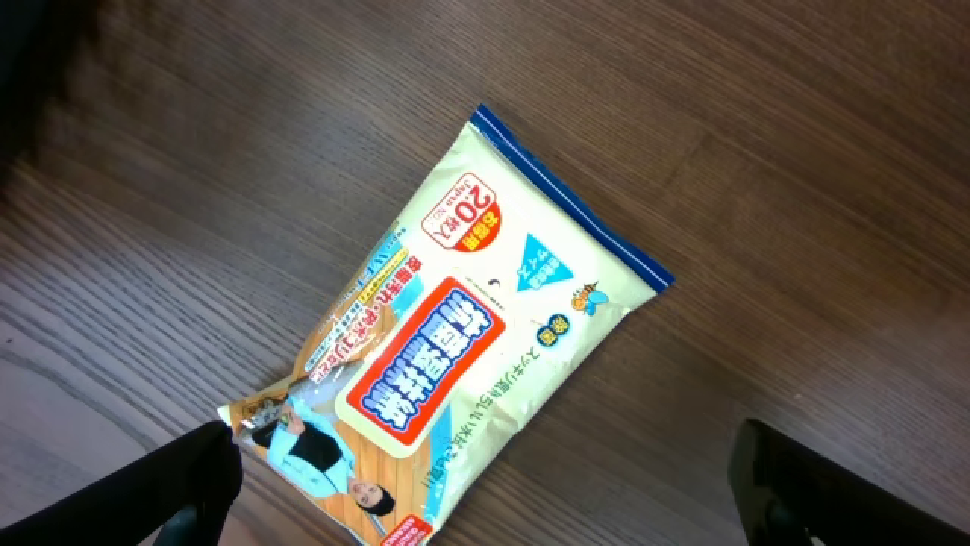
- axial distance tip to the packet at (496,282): 16 cm
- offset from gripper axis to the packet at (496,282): right 1 cm; down 4 cm
